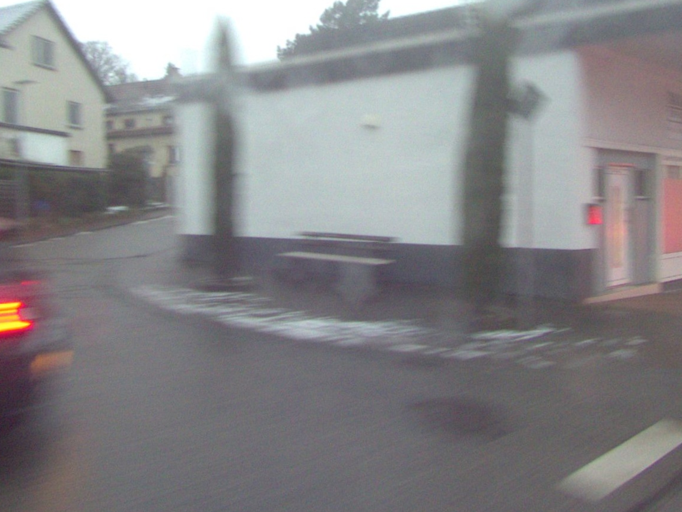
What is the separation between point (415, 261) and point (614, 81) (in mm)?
4553

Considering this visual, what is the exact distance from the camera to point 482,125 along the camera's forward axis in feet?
25.0

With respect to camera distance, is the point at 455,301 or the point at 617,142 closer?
the point at 455,301

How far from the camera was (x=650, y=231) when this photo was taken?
38.2 feet

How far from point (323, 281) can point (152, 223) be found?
1436cm

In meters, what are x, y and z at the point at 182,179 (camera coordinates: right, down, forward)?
(-3.61, -1.68, 13.02)

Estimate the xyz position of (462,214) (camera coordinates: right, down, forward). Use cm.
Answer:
(158, -54, 795)

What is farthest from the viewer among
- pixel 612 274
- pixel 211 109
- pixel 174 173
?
pixel 174 173

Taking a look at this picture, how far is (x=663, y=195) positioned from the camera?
38.4 ft

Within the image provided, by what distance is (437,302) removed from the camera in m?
9.00

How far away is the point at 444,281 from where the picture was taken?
418 inches

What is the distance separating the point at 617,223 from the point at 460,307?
451 centimetres

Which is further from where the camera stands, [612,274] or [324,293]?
[612,274]

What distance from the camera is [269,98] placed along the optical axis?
11.9 meters

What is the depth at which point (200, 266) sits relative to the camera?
11932mm

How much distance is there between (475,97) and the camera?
7758 mm

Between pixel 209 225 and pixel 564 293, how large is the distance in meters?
5.78

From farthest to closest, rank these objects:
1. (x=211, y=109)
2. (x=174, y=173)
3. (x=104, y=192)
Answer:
(x=104, y=192)
(x=174, y=173)
(x=211, y=109)

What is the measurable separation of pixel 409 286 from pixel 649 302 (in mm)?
3771

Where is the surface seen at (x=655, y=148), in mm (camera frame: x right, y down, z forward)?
(5818, -1941, 11549)

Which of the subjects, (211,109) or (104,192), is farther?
(104,192)

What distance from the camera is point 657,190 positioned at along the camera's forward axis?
11.7 meters

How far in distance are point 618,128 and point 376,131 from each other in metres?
4.18
